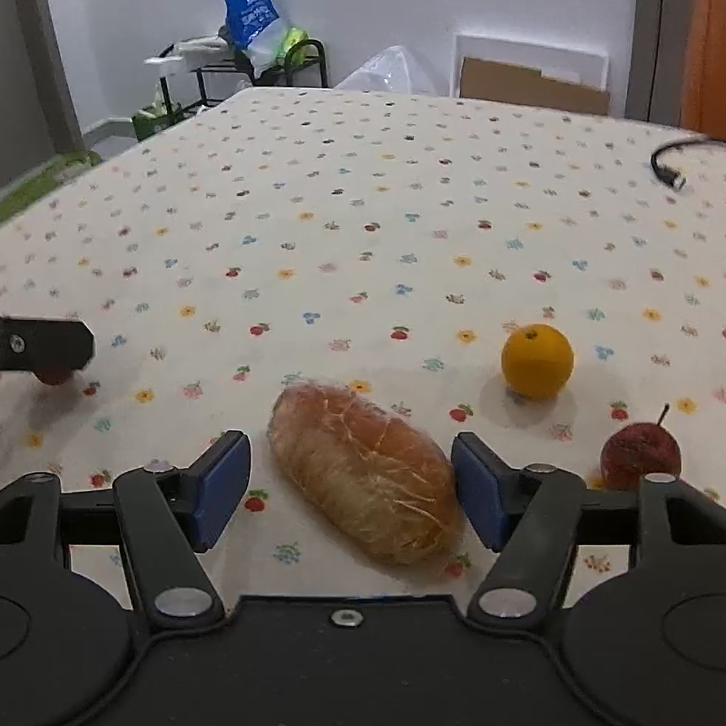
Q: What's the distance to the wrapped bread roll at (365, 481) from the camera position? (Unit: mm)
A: 149mm
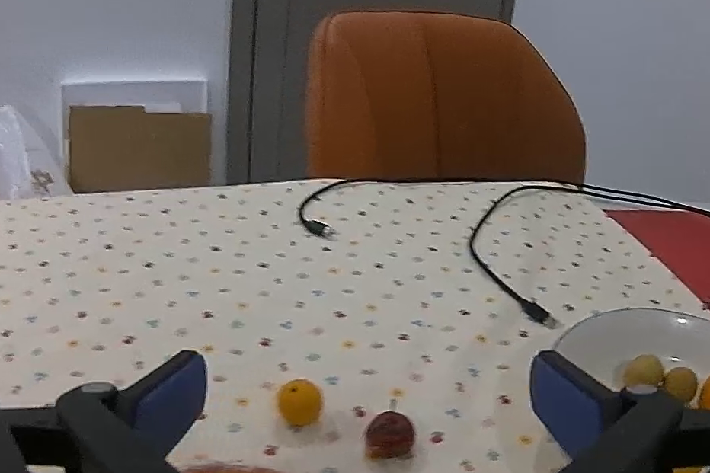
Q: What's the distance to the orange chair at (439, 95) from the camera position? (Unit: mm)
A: 765mm
